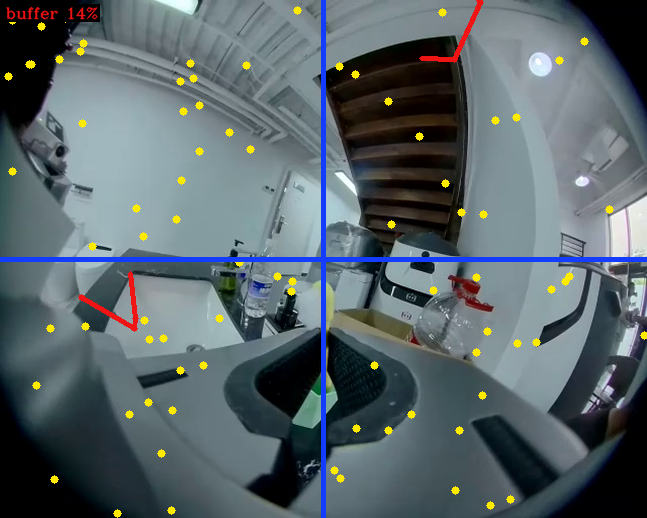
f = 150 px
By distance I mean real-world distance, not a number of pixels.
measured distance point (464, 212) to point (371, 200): 1.20 m
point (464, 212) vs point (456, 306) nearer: point (456, 306)
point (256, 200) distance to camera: 2.25 m
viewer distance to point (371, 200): 2.05 m
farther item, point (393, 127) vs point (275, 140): point (275, 140)
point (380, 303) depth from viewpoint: 1.04 m
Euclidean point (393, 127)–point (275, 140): 1.74 m
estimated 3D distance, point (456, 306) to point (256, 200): 2.63 m
